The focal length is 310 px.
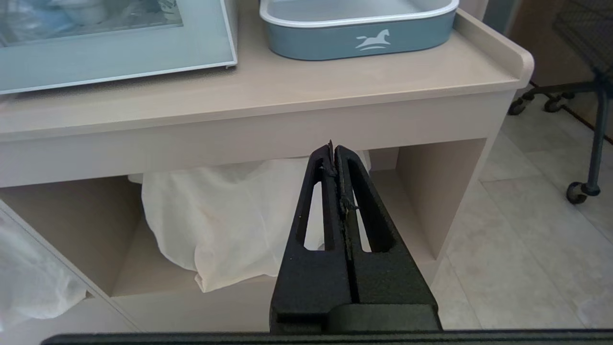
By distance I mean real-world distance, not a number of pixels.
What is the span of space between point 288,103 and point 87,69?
0.305 m

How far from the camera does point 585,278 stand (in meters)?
1.122

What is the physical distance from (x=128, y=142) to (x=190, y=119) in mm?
102

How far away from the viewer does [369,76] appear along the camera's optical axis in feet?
1.511

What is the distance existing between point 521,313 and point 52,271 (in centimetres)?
139.8

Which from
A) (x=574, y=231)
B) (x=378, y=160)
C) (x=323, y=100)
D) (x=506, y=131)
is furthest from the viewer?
(x=506, y=131)

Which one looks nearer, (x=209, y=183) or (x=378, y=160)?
(x=209, y=183)

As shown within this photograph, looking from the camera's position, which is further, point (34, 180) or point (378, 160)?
point (378, 160)

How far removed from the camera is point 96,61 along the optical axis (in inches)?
17.65

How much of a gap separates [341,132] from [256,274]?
457mm

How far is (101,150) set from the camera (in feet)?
1.463

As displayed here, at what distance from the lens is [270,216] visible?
0.692 metres

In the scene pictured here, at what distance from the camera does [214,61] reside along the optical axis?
47.5cm

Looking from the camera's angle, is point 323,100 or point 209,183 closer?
point 323,100

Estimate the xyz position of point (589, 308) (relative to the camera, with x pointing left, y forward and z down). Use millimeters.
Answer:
(-959, 1052, 464)

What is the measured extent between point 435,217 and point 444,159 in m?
0.155

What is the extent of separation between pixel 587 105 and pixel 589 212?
74.0 cm

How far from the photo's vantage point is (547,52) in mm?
1848

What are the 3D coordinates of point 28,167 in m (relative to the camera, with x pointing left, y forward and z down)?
(0.416, 0.460, -0.006)

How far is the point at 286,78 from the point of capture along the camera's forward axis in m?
0.470

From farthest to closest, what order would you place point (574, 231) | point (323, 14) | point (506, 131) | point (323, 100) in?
1. point (506, 131)
2. point (574, 231)
3. point (323, 14)
4. point (323, 100)

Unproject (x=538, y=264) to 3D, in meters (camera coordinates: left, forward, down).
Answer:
(-0.870, 1.164, 0.348)

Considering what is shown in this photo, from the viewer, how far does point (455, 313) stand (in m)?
1.050
